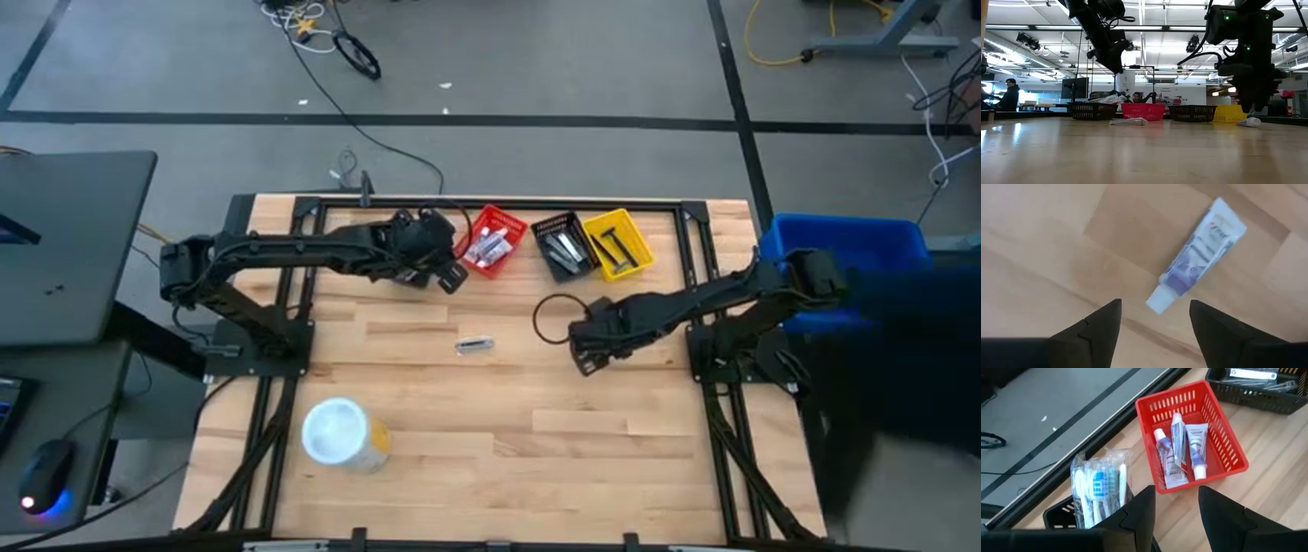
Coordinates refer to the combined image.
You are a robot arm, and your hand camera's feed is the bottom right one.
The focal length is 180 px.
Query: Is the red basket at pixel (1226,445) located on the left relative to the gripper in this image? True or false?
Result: false
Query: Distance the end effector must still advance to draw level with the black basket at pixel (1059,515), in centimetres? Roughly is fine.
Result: 10 centimetres
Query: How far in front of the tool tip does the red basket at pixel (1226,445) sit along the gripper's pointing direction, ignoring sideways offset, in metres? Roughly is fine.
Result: 0.14 metres
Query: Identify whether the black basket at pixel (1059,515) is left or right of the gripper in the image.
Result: left
